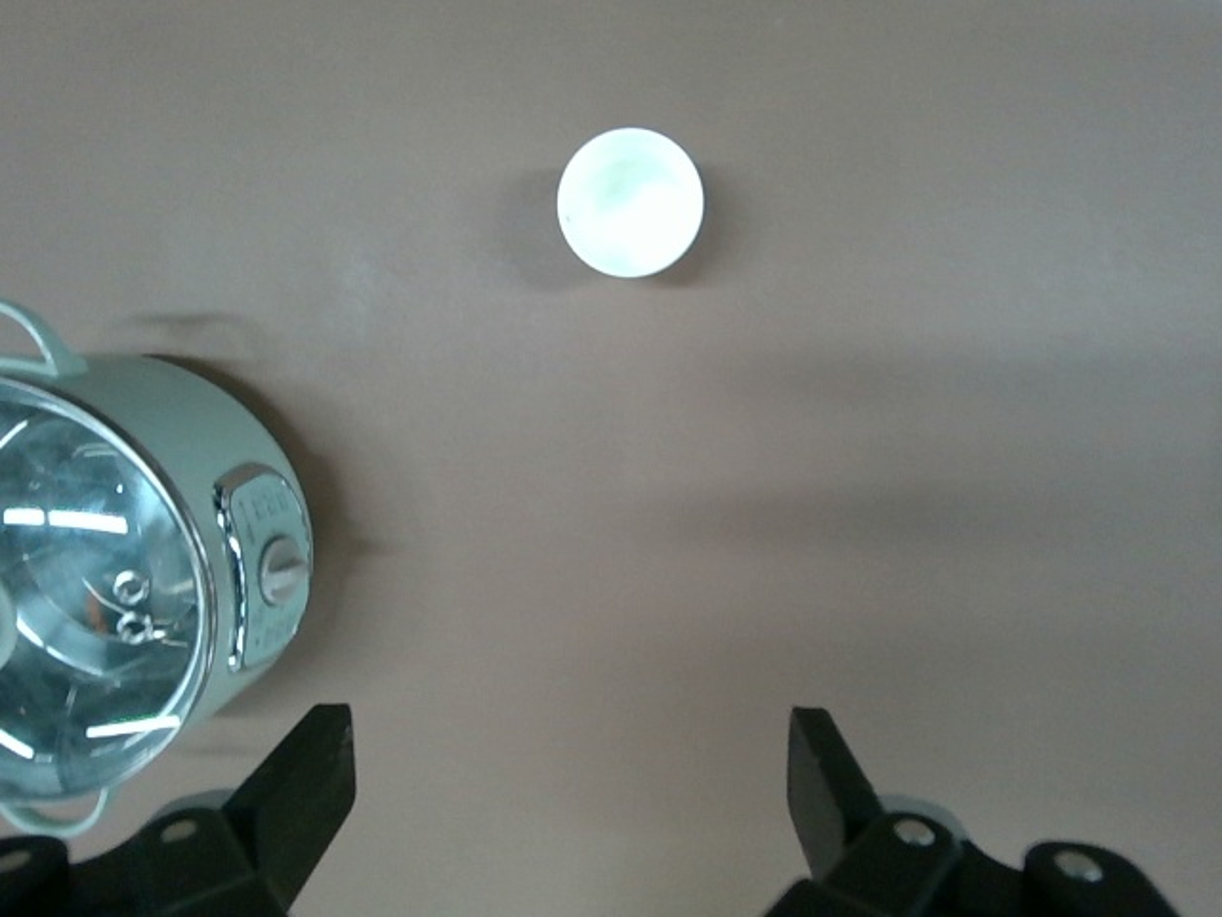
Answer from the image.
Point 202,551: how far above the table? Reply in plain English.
Measured up from the table, point 202,551 is at 13.3 cm.
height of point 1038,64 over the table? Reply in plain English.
Measured up from the table, point 1038,64 is at 0.0 cm.
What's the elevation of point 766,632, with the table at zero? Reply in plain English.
Relative to the table, the height of point 766,632 is 0.0 cm.
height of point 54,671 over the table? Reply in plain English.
Point 54,671 is 7.5 cm above the table.
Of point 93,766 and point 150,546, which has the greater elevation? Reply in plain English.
Of point 93,766 and point 150,546, point 93,766 is higher.
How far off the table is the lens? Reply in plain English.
The lens's height over the table is 49.6 cm.
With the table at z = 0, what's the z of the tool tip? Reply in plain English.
The tool tip's height over the table is 34.5 cm.
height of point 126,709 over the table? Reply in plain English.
Measured up from the table, point 126,709 is at 8.4 cm.
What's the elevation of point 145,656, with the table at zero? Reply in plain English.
Point 145,656 is 6.5 cm above the table.
